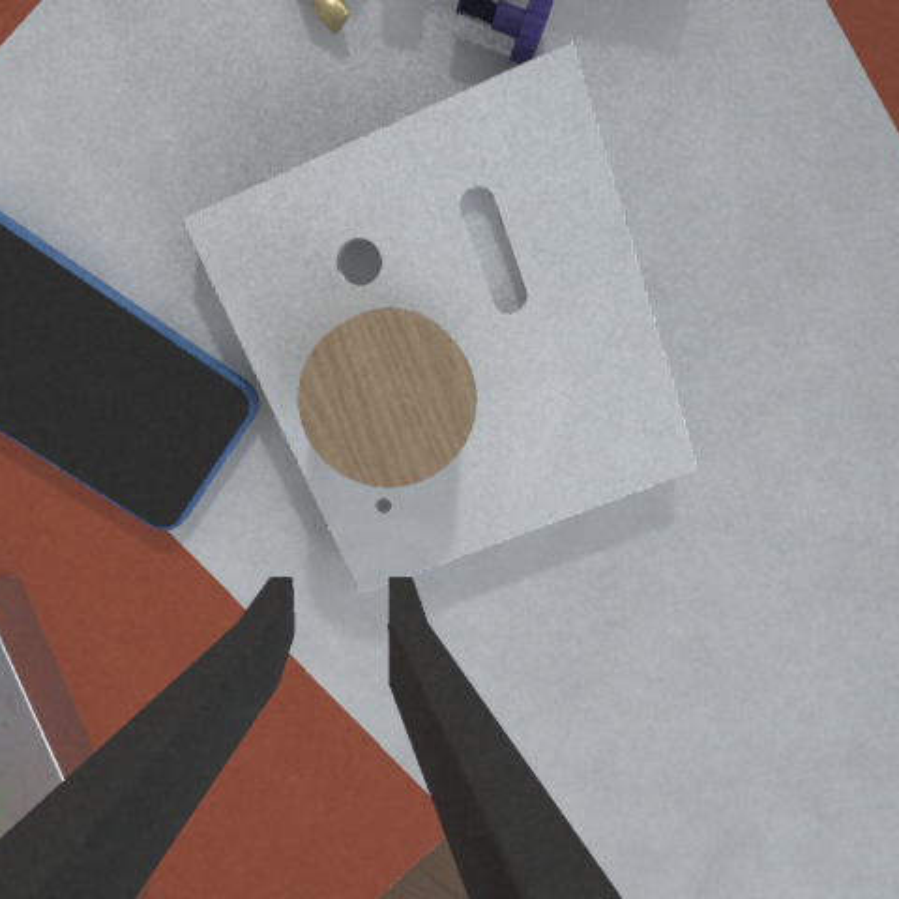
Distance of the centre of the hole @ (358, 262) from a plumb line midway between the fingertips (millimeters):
70
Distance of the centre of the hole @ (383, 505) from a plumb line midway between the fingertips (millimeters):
16
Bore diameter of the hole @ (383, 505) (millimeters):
6
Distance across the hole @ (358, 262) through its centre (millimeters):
15
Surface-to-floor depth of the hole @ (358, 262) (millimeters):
10
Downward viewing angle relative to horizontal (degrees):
74
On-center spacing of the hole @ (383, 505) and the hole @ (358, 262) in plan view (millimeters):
85
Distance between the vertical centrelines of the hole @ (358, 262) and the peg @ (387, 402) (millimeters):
42
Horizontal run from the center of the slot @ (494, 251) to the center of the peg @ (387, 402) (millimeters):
56
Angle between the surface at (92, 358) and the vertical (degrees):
90
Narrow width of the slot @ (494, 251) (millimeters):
11
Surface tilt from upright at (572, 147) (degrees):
90
